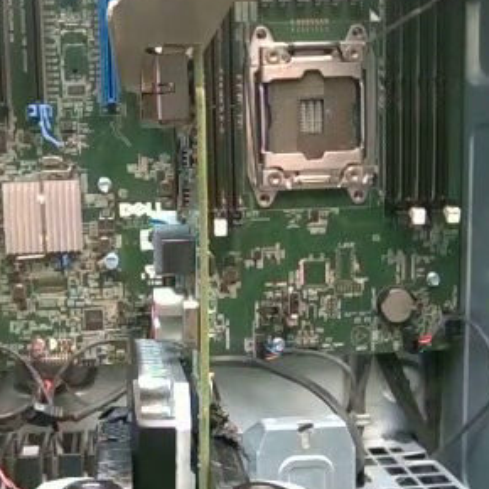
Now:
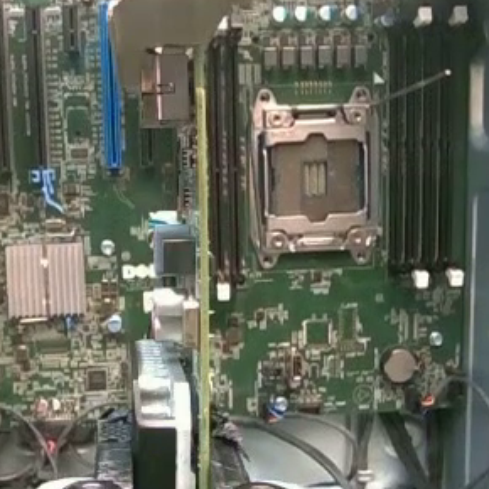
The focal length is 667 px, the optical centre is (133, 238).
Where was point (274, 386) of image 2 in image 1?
[271, 327]
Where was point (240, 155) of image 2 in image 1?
[236, 93]
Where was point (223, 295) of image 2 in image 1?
[220, 232]
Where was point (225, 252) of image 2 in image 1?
[221, 190]
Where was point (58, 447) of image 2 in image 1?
[54, 387]
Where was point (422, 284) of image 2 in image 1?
[419, 221]
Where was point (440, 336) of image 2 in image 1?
[438, 276]
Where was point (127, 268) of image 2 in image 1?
[124, 206]
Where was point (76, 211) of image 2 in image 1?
[73, 148]
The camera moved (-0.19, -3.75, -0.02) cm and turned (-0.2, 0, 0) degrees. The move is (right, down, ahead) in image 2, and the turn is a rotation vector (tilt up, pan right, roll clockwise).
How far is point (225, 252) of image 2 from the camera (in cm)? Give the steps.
Match in image 1: (221, 190)
Lens distortion: small
With the camera's turn undone = (221, 190) rotated by (0.2, 0, 0) degrees = (221, 188)
Disparity in y = 188 - 252 = -64 px
Pixels from centre = 188 - 238 = -50 px
Depth = (focal length · move down - pixels from centre · move ahead) / disparity = (667 · (-3.75) - (-50) · (-0.02)) / (-64) = (-2501.25 - 1) / (-64) = -2502.25 / (-64) = 39.1 cm
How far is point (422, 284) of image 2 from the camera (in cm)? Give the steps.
Match in image 1: (419, 221)
Lens distortion: small
With the camera's turn undone = (419, 221) rotated by (0.2, 0, 0) degrees = (419, 219)
Disparity in y = 219 - 284 = -65 px
Pixels from centre = 219 - 238 = -19 px
Depth = (focal length · move down - pixels from centre · move ahead) / disparity = (667 · (-3.75) - (-19) · (-0.02)) / (-65) = (-2501.25 - 0.38) / (-65) = -2501.63 / (-65) = 38.5 cm
